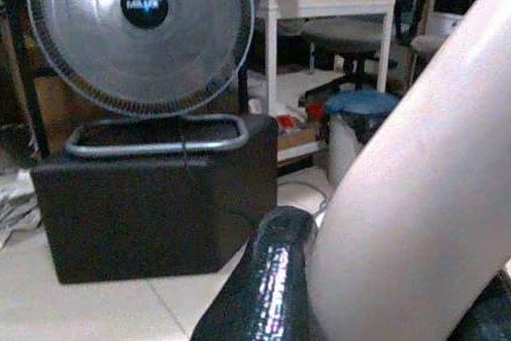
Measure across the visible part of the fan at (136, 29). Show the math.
True size ≈ 41.1 cm
Opposite edges: (33, 29), (252, 29)
Size in pixels = 252 - 33 = 219 px
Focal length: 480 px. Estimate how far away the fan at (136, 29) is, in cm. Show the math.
Depth = focal length * true size / size in pixels = 480 * 41.1 / 219 = 90.1 cm
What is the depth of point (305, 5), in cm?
128.6
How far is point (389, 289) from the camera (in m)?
0.061
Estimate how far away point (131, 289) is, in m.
1.025
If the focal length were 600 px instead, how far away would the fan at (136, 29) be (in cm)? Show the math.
Depth = focal length * true size / size in pixels = 600 * 41.1 / 219 = 112.6 cm
